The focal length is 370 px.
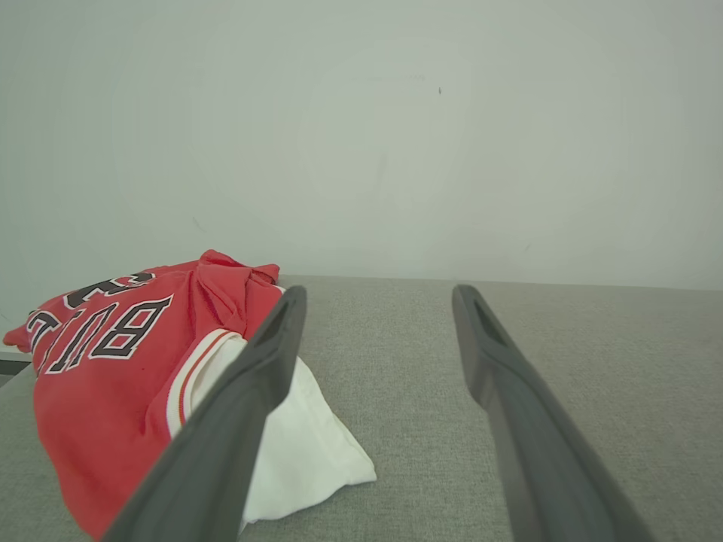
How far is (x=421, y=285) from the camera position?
1.524 ft

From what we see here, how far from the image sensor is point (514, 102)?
561 mm

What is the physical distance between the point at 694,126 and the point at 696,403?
20.59 inches

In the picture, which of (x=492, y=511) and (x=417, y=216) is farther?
(x=417, y=216)

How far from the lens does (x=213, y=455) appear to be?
6.0cm

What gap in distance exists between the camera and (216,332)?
268 millimetres

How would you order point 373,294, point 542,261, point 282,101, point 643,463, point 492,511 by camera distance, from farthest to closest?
point 542,261
point 282,101
point 373,294
point 643,463
point 492,511

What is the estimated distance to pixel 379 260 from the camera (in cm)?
65.9

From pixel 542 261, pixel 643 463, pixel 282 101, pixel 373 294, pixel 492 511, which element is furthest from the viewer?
pixel 542 261

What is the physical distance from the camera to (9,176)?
25.12 inches

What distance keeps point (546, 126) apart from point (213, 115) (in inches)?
20.75

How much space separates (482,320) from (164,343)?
0.257m

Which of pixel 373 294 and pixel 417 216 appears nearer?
pixel 373 294

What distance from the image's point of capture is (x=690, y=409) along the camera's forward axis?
0.857 feet

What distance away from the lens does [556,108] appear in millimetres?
561

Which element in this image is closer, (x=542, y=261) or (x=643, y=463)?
(x=643, y=463)

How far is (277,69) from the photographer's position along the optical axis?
564mm

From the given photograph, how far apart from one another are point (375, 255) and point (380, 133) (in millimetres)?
203

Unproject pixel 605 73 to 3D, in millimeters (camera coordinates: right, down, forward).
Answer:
(372, -303, 540)

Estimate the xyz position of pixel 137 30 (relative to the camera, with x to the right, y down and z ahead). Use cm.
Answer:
(-33.5, -36.1, 55.5)

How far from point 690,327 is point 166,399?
50.1 centimetres

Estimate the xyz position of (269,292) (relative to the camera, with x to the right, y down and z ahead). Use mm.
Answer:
(-80, 19, 323)

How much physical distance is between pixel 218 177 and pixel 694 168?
0.800 m
